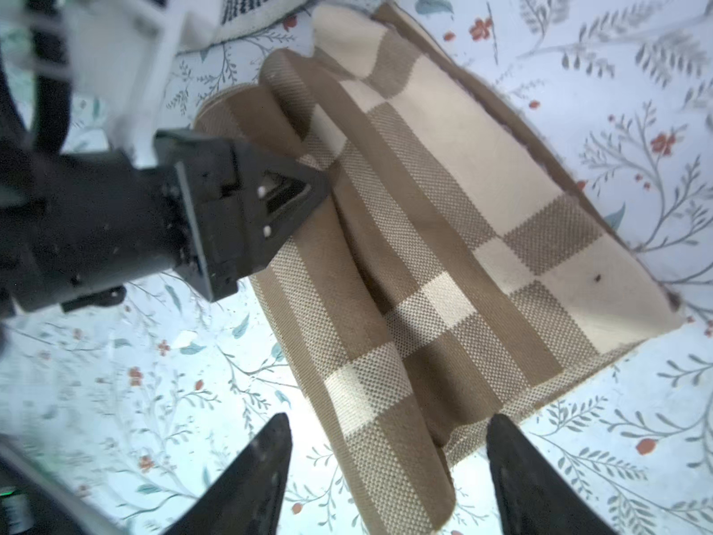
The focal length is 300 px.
- the brown cloth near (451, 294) left/right of gripper: Right
- jaw tips to the brown cloth forward along the tool axis: 4.3 inches
